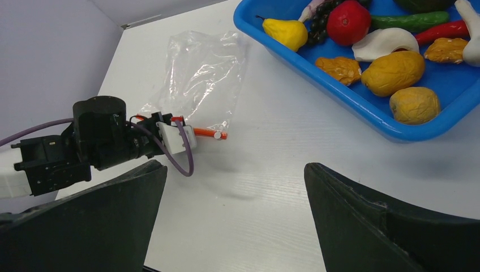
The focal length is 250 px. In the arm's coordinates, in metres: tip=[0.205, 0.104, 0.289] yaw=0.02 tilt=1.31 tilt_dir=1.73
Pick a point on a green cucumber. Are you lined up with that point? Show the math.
Green cucumber: pixel (415, 22)
Where the gripper would land if lowered straight down: (317, 210)
Error right in the picture ≈ 0.197 m
Error up in the picture ≈ 0.283 m
Picture right, in the arm's axes = (cos(yaw), sin(yaw)) = (cos(0.02), sin(0.02)) = (1.000, 0.020)
Picture up, in the arm's axes = (-sin(yaw), cos(yaw)) = (-0.020, 1.000)
Move = error right × picture right + error up × picture up = 0.197 × (1.000, 0.020) + 0.283 × (-0.020, 1.000) = (0.191, 0.287) m
Target = tip + move = (0.205, 0.104) + (0.191, 0.287) = (0.396, 0.391) m
Distance to move = √(0.191² + 0.287²) = 0.345 m
Lined up (within 0.02 m)? 0.345 ≥ 0.02, so no
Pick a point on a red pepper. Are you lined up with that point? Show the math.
Red pepper: pixel (454, 29)
Where the gripper would land if lowered straight down: (317, 210)
Error right in the picture ≈ 0.237 m
Error up in the picture ≈ 0.249 m
Picture right, in the arm's axes = (cos(yaw), sin(yaw)) = (cos(0.02), sin(0.02)) = (1.000, 0.020)
Picture up, in the arm's axes = (-sin(yaw), cos(yaw)) = (-0.020, 1.000)
Move = error right × picture right + error up × picture up = 0.237 × (1.000, 0.020) + 0.249 × (-0.020, 1.000) = (0.232, 0.254) m
Target = tip + move = (0.205, 0.104) + (0.232, 0.254) = (0.437, 0.358) m
Distance to move = √(0.232² + 0.254²) = 0.344 m
Lined up (within 0.02 m)? 0.344 ≥ 0.02, so no
